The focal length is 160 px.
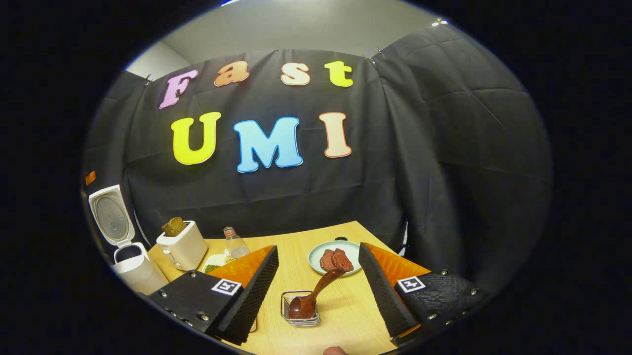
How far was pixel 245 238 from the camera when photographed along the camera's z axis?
68.1 centimetres

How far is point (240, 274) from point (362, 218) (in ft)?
3.084

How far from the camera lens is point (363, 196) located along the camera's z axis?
93.8 cm

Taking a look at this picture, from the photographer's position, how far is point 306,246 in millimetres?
604

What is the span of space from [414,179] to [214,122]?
1179 millimetres

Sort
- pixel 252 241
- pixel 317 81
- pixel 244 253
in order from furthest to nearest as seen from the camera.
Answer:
1. pixel 317 81
2. pixel 252 241
3. pixel 244 253

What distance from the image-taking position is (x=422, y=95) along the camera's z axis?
2.211ft

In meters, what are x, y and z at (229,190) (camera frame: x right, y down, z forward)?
(-0.475, 0.061, 0.766)

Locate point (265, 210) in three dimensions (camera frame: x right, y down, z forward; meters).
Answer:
(-0.284, 0.192, 0.828)

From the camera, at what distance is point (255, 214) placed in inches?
32.05

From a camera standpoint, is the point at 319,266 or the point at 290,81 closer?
the point at 319,266

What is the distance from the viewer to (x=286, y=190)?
2.781 ft

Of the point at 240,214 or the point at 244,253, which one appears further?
the point at 240,214

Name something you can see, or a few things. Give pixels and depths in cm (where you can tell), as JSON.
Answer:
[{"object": "small wire chopstick holder", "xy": [303, 323]}, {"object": "pale plate", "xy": [316, 254], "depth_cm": 53.0}, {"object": "small clear bottle", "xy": [236, 244]}, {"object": "cream toaster", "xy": [182, 248]}, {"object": "tray", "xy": [214, 266]}, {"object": "brown wooden spoon", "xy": [316, 291], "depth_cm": 24.4}]

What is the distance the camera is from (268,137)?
2.622 feet

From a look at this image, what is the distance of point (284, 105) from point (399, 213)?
3.317 ft

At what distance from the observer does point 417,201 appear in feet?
2.464

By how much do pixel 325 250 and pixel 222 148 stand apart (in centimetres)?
75.5
